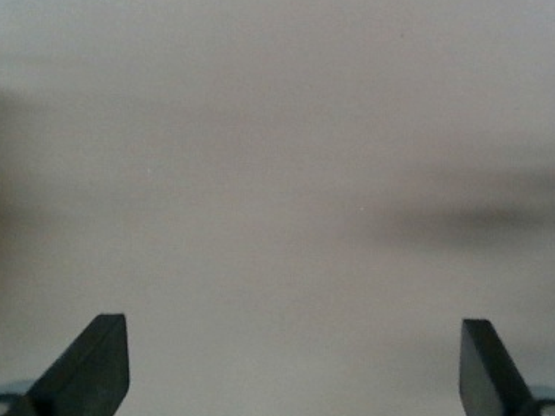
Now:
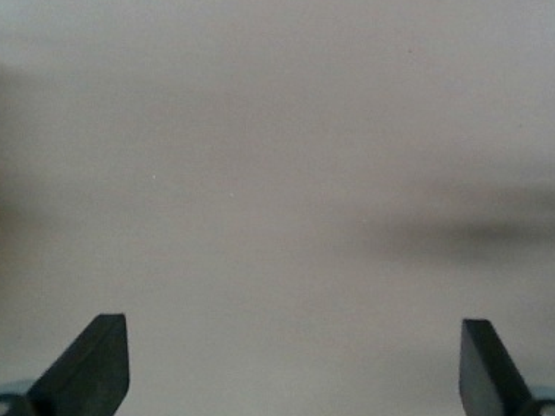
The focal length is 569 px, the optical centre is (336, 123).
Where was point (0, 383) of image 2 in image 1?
[1, 382]
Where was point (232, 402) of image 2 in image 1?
[236, 393]
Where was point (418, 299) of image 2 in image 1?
[419, 287]
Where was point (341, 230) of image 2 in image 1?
[339, 219]
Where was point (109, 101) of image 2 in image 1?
[101, 96]
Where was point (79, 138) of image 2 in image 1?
[73, 134]
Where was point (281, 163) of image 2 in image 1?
[276, 153]
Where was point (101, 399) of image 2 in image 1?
on the gripper
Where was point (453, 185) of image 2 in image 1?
[451, 171]
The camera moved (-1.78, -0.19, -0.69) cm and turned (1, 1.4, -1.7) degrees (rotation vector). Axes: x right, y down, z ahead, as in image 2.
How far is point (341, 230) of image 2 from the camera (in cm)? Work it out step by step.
Match in image 1: (339, 219)
Lens distortion: small
Corrected for the turn = (339, 219) rotated by (-1, -1.4, 1.7) degrees = (322, 229)
Disparity in x = 322 - 341 = -19 px
Pixels from centre = 322 - 336 = -14 px
Depth = (focal length × move right - pixels from centre × move ahead) / disparity = (569 × (-1.78) - (-14) × (-0.69)) / (-19) = (-1012.82 - 9.66) / (-19) = -1022.48 / (-19) = 53.8 cm
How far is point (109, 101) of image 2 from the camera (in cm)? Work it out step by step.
Match in image 1: (101, 96)
Lens distortion: small
Corrected for the turn = (101, 96) rotated by (-1, -1.4, 1.7) degrees = (86, 98)
Disparity in x = 86 - 109 = -23 px
Pixels from centre = 86 - 336 = -250 px
Depth = (focal length × move right - pixels from centre × move ahead) / disparity = (569 × (-1.78) - (-250) × (-0.69)) / (-23) = (-1012.82 - 172.5) / (-23) = -1185.32 / (-23) = 51.5 cm
